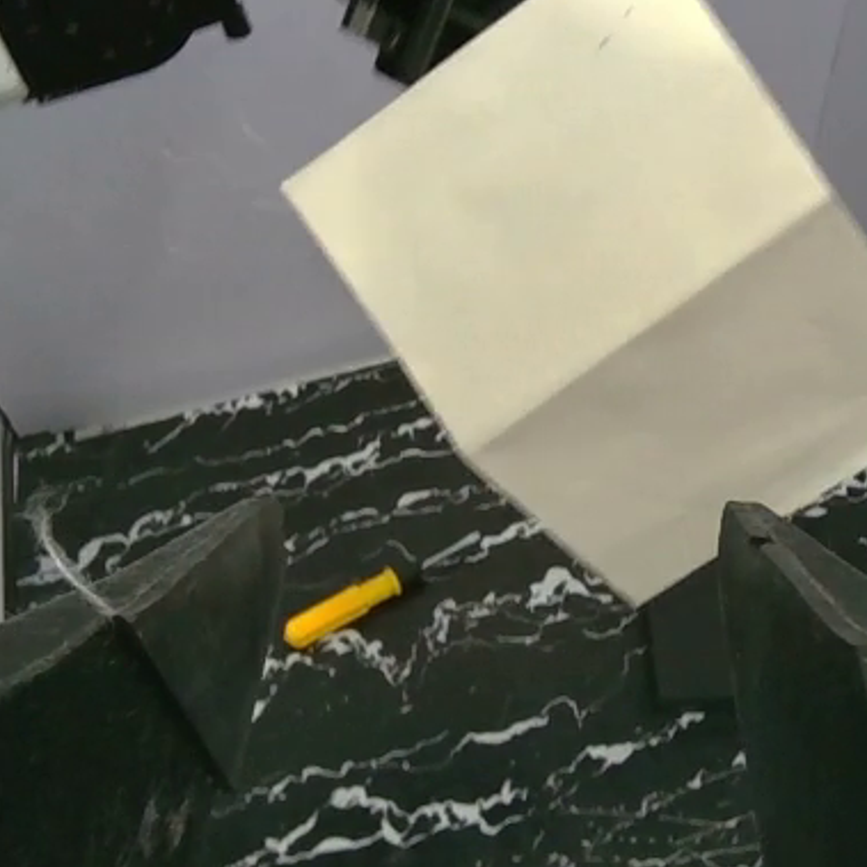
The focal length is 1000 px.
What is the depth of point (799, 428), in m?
0.29
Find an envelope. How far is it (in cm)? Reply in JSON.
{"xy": [607, 261], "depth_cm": 27.0}
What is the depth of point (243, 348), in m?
0.84
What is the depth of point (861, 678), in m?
0.08
